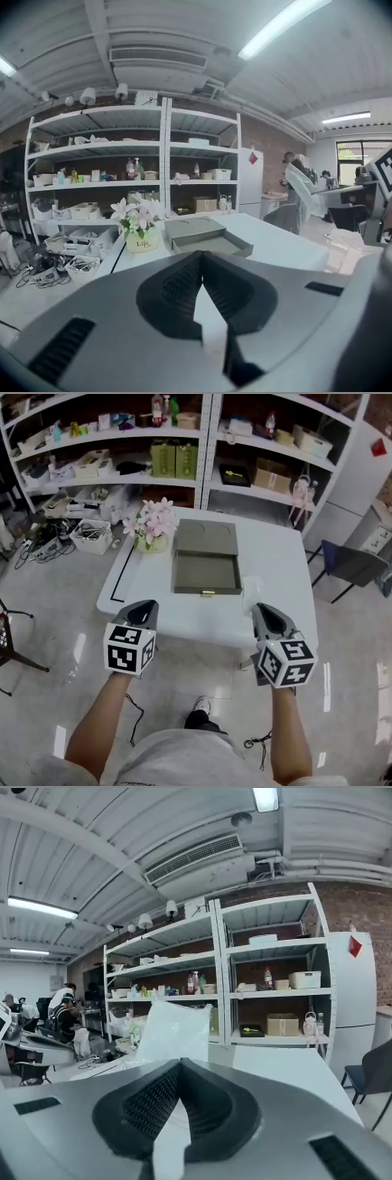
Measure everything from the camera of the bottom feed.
Prompt: camera distance: the spot at pixel (275,1014) less than the spot at pixel (269,1036)? Reply YES or NO.
Response: NO

Prompt: Given 10 ft, is the spot at pixel (175,981) nearer the camera than that? Reply YES or NO.
Response: YES

Prompt: The spot at pixel (175,938) — depth?
Response: 6.4 ft

Prompt: what depth is the spot at pixel (170,976) at
Response: 7.4 ft

